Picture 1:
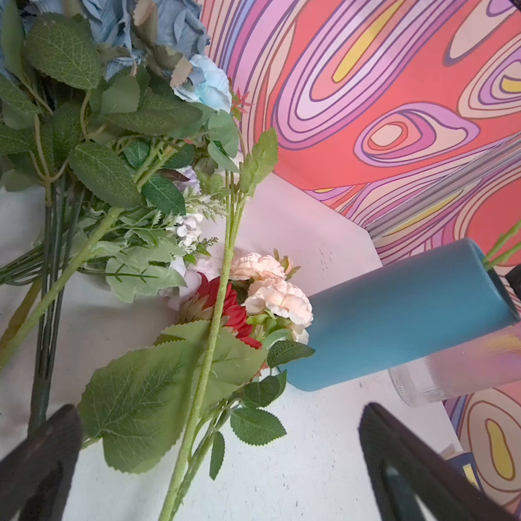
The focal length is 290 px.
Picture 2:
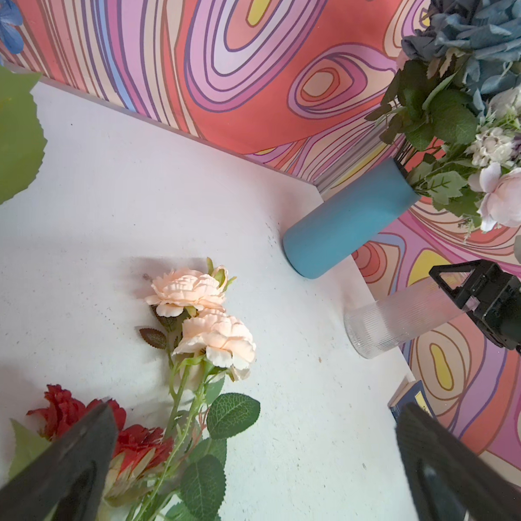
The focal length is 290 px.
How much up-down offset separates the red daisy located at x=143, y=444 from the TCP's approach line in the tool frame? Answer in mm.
down: 84
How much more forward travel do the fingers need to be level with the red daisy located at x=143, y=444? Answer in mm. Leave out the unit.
48
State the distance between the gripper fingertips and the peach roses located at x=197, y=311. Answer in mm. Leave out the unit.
178
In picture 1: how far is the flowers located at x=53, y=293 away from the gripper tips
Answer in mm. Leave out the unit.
118
